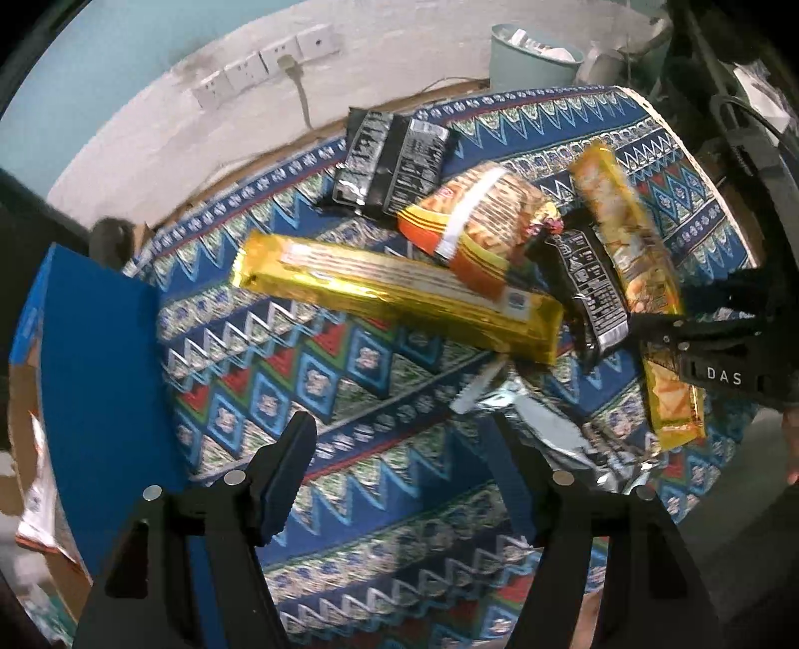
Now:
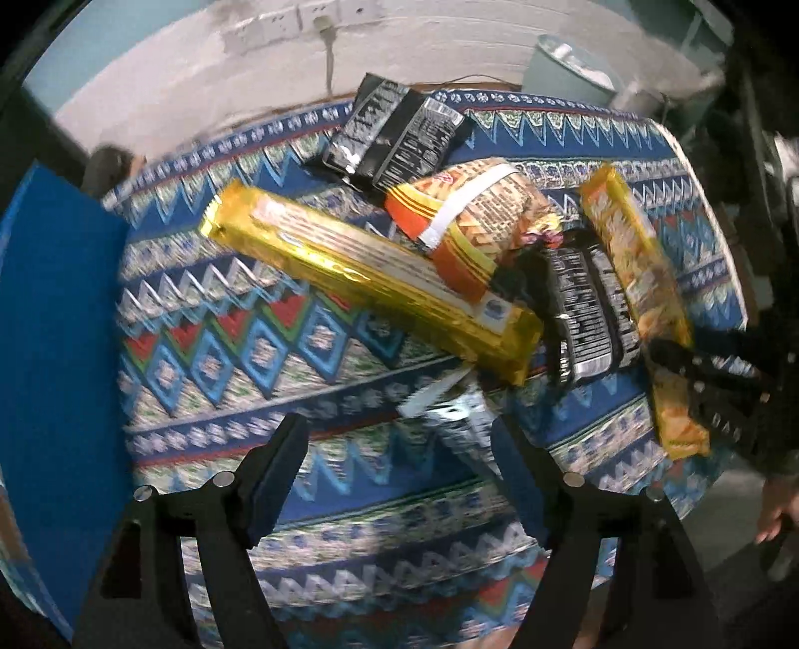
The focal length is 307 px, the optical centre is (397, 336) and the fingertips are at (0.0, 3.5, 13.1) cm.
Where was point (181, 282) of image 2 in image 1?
[223, 333]
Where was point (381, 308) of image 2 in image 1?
[416, 321]
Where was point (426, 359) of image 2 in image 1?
[465, 359]
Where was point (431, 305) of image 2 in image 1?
[460, 309]
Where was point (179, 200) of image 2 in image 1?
[201, 258]
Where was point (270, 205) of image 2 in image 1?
[295, 248]
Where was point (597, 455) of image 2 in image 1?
[637, 414]
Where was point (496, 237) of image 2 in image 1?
[503, 236]
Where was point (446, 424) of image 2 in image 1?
[496, 411]
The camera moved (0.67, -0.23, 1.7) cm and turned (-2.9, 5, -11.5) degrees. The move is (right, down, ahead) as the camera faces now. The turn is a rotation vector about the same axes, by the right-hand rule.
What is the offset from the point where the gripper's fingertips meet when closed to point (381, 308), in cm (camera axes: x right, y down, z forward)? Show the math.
In image 1: (416, 321)
Lens distortion: small
Corrected for the turn = (416, 321) rotated by (2.9, -5, 11.5) degrees = (394, 307)
Disparity in x = 394 - 381 = 13 px
Pixels from centre = 394 - 397 = -3 px
Depth = (focal length * move right - pixels from centre * move ahead) / disparity = (307 * 0.67 - (-3) * 1.7) / 13 = (205.69 - (-5.1)) / 13 = 210.79 / 13 = 16.2 cm
Right of the camera = (x - centre x) * depth / focal length = (381 - 397) * 16.2 / 307 = -0.8 cm
Down from the camera = (y - centre y) * depth / focal length = (308 - 336) * 16.2 / 307 = -1.5 cm
Offset = (right, down, depth) - fingertips = (-0.8, -1.5, 16.2) - (0.0, 3.5, 13.1) = (-0.8, -5.0, 3.1) cm
Would closing now pinch that exact spot? no
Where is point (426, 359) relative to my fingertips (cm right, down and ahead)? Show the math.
In image 1: (465, 359)
Lens distortion: small
Corrected for the turn = (465, 359) rotated by (2.9, -5, 11.5) degrees = (433, 353)
Disparity in x = 433 - 426 = 7 px, too small to triangulate
Depth ~ 18.1 cm
Right of the camera = (x - centre x) * depth / focal length = (426 - 397) * 18.1 / 307 = 1.7 cm
Down from the camera = (y - centre y) * depth / focal length = (359 - 336) * 18.1 / 307 = 1.4 cm
Offset = (right, down, depth) - fingertips = (1.7, 1.4, 18.1) - (0.0, 3.5, 13.1) = (1.7, -2.1, 5.0) cm
Would closing now pinch that exact spot? no
